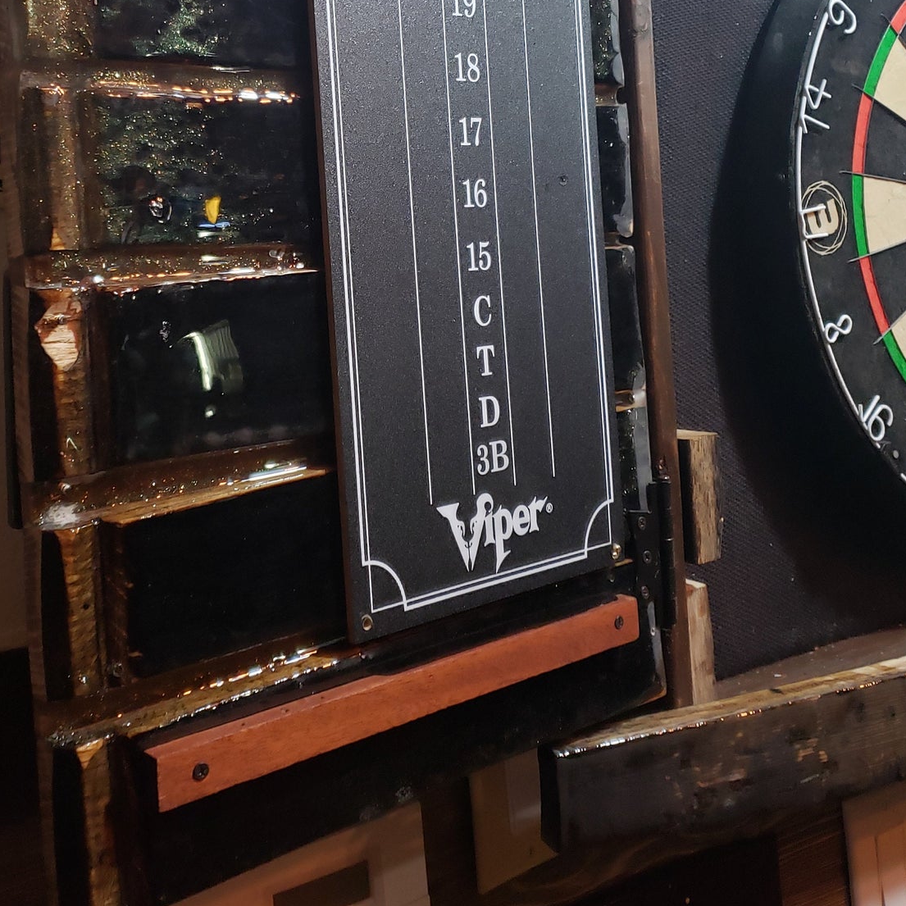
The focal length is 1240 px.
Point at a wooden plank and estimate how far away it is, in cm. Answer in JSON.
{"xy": [378, 706], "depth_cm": 69.2}
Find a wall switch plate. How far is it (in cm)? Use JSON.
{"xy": [506, 819], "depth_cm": 87.9}
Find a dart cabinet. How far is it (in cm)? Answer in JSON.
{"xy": [238, 232], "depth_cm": 69.2}
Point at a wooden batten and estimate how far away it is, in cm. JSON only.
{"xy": [648, 222], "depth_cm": 84.0}
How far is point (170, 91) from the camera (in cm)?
67.8
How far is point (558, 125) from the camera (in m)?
0.792
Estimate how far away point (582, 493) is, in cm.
79.1
